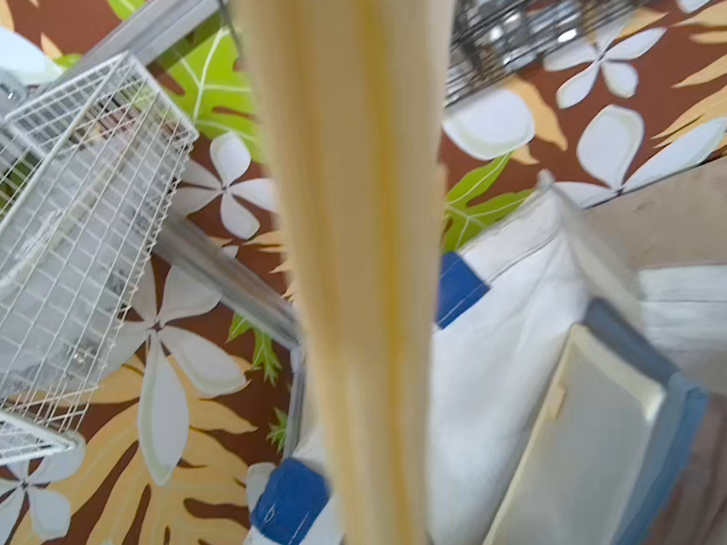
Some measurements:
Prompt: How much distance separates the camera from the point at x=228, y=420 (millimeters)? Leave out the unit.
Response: 557

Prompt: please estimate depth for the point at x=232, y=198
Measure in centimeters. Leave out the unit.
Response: 52.2

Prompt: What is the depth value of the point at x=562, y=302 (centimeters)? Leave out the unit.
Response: 29.0

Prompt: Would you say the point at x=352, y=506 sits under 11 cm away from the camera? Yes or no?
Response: yes

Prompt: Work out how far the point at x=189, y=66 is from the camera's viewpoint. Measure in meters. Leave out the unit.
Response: 0.401

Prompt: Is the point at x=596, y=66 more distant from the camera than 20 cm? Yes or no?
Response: yes

